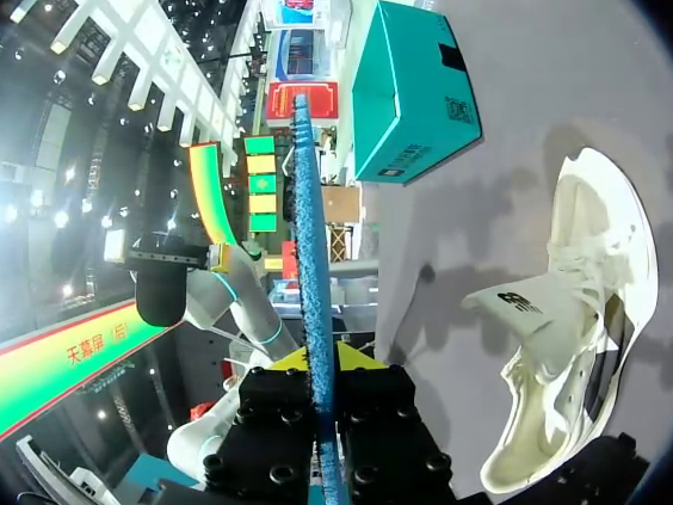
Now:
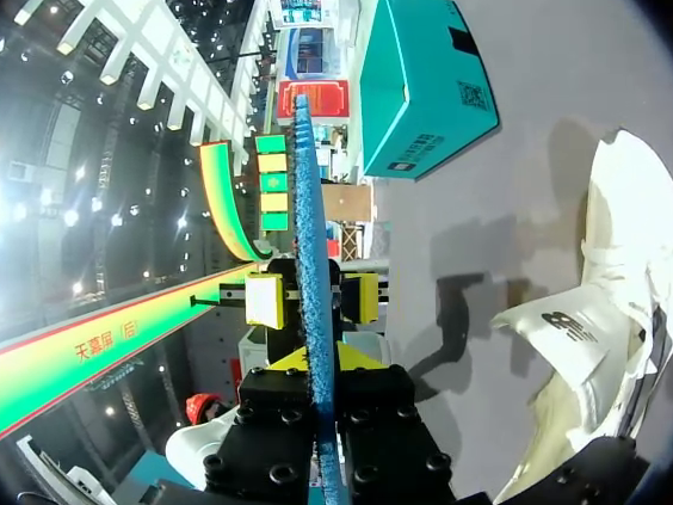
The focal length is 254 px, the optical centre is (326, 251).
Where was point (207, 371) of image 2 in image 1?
[197, 374]
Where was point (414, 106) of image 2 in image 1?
[405, 120]
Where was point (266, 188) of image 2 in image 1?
[255, 189]
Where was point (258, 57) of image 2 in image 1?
[248, 58]
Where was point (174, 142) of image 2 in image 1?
[164, 143]
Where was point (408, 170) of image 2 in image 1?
[397, 175]
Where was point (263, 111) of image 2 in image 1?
[252, 112]
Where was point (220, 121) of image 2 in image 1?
[209, 122]
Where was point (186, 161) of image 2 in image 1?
[176, 163]
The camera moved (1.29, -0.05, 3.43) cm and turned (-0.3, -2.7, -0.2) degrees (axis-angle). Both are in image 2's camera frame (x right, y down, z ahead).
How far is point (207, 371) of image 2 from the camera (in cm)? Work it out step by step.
In image 1: (197, 374)
Lens distortion: too large to triangulate
Depth by eye: about 692.7 cm
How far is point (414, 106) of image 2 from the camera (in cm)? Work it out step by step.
In image 1: (405, 120)
Lens distortion: too large to triangulate
Depth by eye: about 25.8 cm
